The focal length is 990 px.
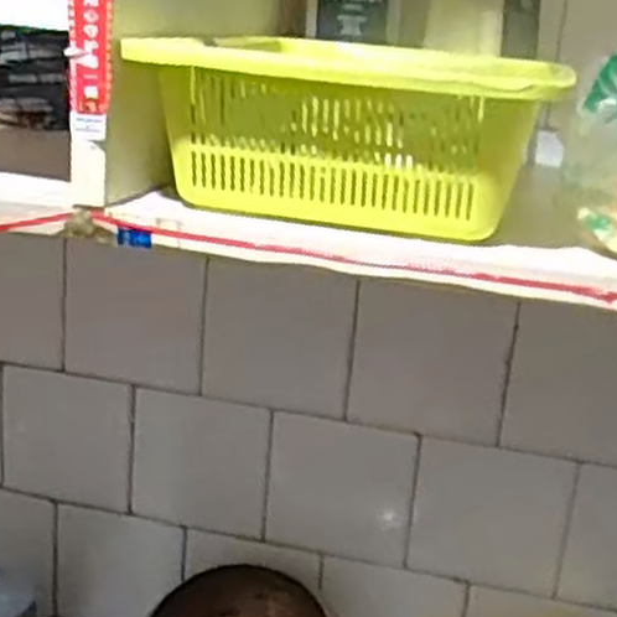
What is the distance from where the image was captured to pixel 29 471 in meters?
1.110

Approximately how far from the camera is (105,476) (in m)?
1.085

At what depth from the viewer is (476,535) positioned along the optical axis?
1.010 meters

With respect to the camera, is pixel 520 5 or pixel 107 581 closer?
pixel 520 5

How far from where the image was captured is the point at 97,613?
111.2 centimetres

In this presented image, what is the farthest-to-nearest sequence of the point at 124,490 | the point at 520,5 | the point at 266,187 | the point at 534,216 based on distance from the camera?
the point at 124,490 → the point at 520,5 → the point at 534,216 → the point at 266,187

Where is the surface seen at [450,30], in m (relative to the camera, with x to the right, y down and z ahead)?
(0.113, -0.221, 0.795)

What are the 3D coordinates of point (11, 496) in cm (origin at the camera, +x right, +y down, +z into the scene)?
(-33.9, 21.5, 112.1)

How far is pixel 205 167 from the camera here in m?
0.553

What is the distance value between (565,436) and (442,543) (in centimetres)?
16.9

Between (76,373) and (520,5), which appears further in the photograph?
(76,373)

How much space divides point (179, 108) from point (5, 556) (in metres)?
0.761

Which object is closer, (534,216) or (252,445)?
(534,216)

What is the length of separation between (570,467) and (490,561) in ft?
0.435

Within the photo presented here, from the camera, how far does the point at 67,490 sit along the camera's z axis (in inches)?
43.48

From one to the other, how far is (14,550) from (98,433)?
19.0 centimetres

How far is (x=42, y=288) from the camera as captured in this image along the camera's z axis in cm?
104.0

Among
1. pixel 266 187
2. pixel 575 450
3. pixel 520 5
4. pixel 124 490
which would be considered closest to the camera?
pixel 266 187

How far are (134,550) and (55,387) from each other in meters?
0.202

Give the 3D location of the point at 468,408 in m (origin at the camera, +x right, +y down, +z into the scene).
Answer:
(0.160, 0.099, 0.979)

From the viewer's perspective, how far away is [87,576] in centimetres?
111.3

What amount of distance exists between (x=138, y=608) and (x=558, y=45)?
73.4cm

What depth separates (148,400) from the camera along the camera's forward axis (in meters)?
1.042
